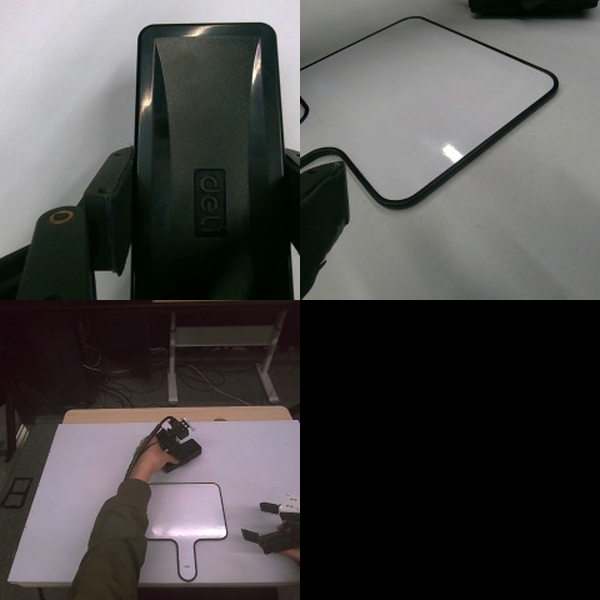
**Judging by depth only, is the point at (x=291, y=18) nearer to the viewer than the black block eraser at (x=208, y=125)?**
No.

**What distance separates the point at (x=208, y=48) from the camera (cm)?**
Approximately 8.4 centimeters.

**what is distance between the black block eraser at (x=208, y=125) and the point at (x=157, y=226)
Give it in cm.**
Approximately 3.3 centimeters.

**need distance the point at (x=267, y=21) to the point at (x=250, y=259)
Give it in cm.**
Approximately 12.3 centimeters.

**What's the depth to the point at (x=250, y=259) (cm)?**
Approximately 7.3 centimeters.

